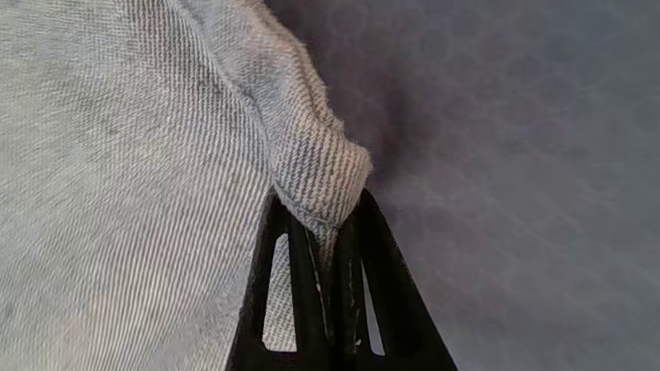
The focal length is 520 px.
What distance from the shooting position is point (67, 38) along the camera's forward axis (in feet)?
0.40

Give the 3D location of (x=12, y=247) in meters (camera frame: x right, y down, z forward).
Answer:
(-0.093, 0.018, 0.141)

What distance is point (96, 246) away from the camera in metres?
0.14

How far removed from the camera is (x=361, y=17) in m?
0.12

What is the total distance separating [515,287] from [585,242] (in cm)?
1.9

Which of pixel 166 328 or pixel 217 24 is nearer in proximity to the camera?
pixel 217 24

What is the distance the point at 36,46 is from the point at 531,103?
4.72 inches

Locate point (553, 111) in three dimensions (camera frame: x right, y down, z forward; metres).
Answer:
(0.049, -0.017, 0.122)

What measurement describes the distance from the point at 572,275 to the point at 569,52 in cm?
5.3

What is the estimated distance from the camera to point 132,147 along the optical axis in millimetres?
125

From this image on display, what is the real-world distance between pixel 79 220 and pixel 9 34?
0.05 meters

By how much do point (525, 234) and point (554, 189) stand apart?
0.042ft

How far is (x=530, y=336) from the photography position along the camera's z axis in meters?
0.14

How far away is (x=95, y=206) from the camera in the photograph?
0.434ft

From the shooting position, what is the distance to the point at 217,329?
0.13 meters

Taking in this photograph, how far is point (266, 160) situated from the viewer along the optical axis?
0.387 ft

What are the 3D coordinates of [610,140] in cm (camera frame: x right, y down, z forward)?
(6.2, -1.0, 12.2)

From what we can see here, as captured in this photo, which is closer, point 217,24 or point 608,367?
point 217,24

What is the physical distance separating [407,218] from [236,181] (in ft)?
0.14

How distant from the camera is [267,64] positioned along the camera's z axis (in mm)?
108
